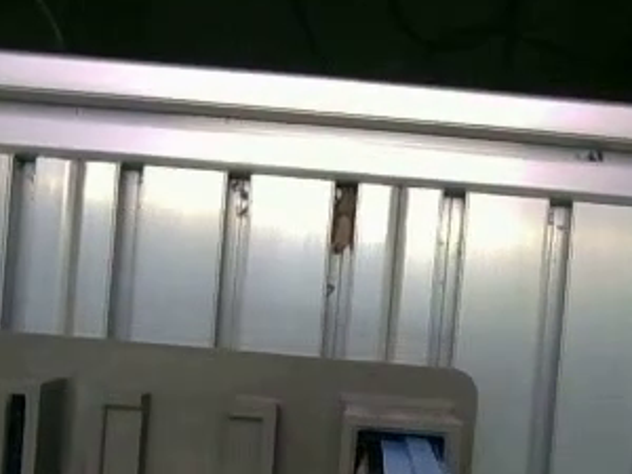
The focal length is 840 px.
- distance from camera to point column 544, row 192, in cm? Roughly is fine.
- Point column 544, row 192 sits about 31 cm away.
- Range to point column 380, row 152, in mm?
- Around 314 mm.
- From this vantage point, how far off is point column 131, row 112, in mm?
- It's 323 mm away.
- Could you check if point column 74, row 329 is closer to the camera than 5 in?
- nope
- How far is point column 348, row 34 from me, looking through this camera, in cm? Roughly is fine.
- Roughly 113 cm from the viewpoint.
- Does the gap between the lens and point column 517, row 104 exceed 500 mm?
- nope
